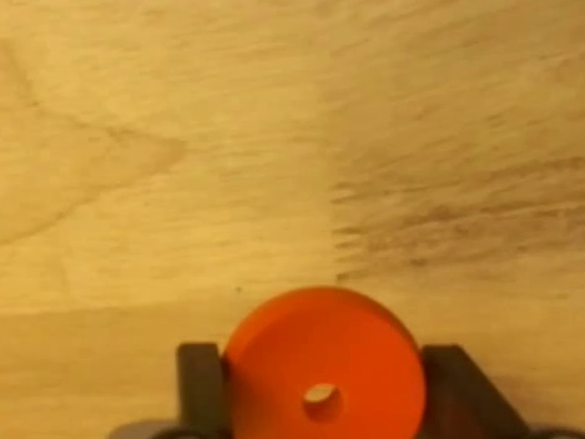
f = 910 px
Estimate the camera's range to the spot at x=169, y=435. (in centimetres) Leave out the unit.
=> 12.5
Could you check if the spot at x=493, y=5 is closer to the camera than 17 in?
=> Yes
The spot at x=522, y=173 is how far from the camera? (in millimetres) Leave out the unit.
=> 195
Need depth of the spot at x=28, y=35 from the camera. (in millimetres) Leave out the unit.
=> 228
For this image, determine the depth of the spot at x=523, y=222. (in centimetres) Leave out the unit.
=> 19.6
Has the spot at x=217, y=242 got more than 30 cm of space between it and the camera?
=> No
